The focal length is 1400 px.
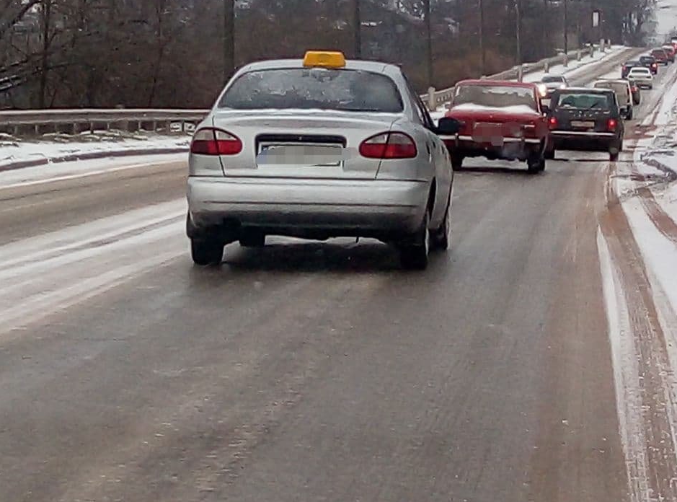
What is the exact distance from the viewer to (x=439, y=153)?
11660 millimetres

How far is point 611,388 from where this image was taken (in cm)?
685

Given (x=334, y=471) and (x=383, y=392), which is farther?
(x=383, y=392)

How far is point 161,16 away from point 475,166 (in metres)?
32.6

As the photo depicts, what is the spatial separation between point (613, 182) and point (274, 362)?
1586cm

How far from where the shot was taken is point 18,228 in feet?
43.8

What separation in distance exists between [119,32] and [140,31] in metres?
2.27

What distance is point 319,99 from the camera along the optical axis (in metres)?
10.6

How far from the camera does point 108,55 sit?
169ft

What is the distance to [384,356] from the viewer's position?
7.53 m

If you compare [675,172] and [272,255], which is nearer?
[272,255]

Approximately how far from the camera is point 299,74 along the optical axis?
10.9m

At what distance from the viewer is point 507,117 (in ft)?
77.0

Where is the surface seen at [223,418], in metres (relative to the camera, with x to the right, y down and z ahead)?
(-0.51, 0.73, 6.12)

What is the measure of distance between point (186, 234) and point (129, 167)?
40.8ft

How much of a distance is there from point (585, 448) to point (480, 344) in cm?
219

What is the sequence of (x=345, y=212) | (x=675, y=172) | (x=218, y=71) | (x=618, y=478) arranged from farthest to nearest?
(x=218, y=71)
(x=675, y=172)
(x=345, y=212)
(x=618, y=478)

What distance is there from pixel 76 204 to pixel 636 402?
422 inches

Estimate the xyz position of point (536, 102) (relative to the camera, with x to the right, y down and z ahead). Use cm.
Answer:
(349, -261, 2455)

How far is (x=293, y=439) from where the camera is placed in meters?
5.81

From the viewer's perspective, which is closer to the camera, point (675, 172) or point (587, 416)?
point (587, 416)

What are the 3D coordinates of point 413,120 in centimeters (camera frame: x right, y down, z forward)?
(57, -100, 1068)

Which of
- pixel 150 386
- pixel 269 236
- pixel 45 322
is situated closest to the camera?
pixel 150 386
